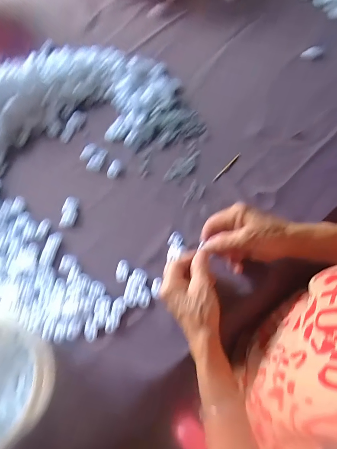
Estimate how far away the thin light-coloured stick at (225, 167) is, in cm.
49.0
